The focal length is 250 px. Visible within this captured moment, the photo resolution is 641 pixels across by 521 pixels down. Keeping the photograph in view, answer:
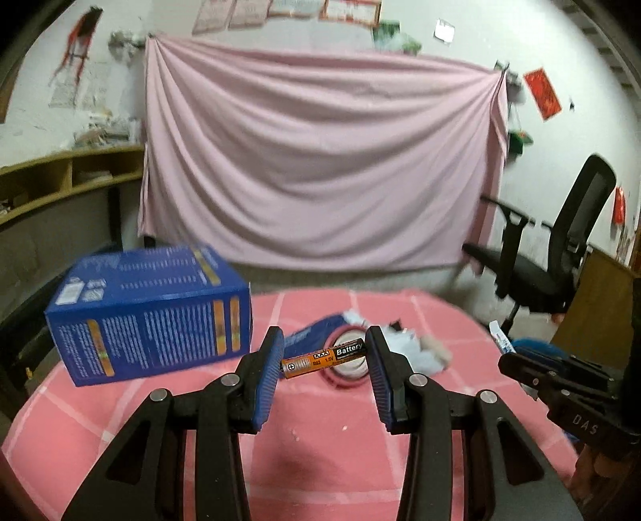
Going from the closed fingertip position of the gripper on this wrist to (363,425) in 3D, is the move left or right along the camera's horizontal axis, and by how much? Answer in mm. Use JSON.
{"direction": "right", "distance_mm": 33}

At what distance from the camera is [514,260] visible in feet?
2.01

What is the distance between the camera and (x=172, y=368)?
0.563 feet

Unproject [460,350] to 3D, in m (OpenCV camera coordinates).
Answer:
(0.183, 0.105, 0.276)

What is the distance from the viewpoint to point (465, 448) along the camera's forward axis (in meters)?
0.05

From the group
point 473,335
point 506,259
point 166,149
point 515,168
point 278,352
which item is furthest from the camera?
point 515,168

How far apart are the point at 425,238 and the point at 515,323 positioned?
981mm

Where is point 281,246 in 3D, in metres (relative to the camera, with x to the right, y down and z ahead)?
(-0.177, -0.105, 1.070)

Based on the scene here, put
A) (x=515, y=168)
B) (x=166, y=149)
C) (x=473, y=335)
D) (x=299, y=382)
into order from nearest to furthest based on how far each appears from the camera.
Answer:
(x=299, y=382) < (x=473, y=335) < (x=166, y=149) < (x=515, y=168)

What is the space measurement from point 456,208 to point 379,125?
21.59 inches

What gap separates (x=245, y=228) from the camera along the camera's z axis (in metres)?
1.02

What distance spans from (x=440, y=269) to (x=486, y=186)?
0.52 metres

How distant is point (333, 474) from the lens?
0.12 m

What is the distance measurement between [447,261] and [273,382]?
129.8cm

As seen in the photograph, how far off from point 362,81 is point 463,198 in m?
0.73

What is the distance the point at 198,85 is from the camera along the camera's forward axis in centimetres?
75.2

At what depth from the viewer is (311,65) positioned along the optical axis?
0.77m

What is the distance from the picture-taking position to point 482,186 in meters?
1.02

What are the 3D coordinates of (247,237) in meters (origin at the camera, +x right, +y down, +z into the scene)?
(-0.327, -0.145, 1.050)

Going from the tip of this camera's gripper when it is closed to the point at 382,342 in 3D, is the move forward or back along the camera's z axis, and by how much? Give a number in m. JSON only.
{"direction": "back", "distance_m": 0.031}

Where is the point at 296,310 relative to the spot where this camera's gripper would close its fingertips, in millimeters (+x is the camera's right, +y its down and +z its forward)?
(-32, 17, 183)

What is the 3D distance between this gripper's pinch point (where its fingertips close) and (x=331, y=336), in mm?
100

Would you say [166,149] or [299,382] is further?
[166,149]

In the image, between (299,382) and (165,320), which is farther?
(299,382)

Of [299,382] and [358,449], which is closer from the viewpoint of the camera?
[358,449]

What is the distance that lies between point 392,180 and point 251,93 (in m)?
0.72

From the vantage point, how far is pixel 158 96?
2.386ft
